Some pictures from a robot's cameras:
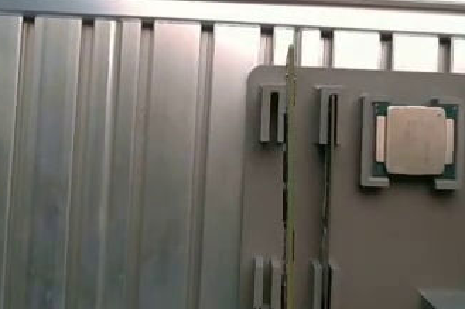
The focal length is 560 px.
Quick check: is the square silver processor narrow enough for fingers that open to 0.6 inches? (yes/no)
no
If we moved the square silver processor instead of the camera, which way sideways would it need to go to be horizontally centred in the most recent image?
left
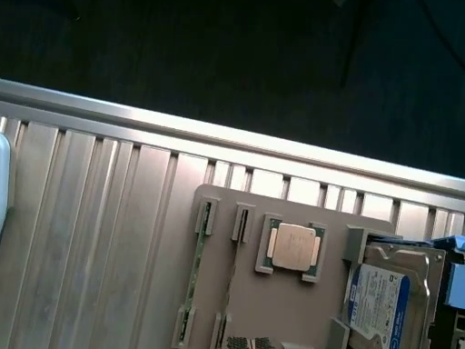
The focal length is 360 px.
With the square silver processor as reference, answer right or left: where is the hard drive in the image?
right
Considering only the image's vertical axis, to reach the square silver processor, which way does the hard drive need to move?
up
